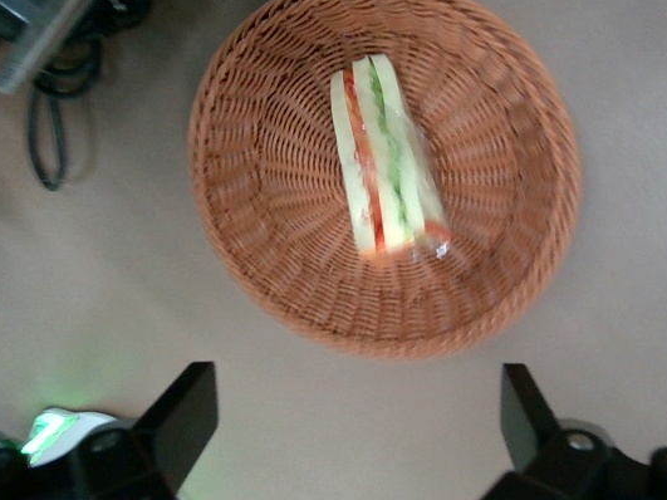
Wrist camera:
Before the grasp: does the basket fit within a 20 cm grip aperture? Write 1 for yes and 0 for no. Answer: 0
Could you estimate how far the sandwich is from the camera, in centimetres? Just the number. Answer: 30.2
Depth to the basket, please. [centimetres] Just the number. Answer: 41.8
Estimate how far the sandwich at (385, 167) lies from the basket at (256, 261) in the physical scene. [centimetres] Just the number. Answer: 17.7
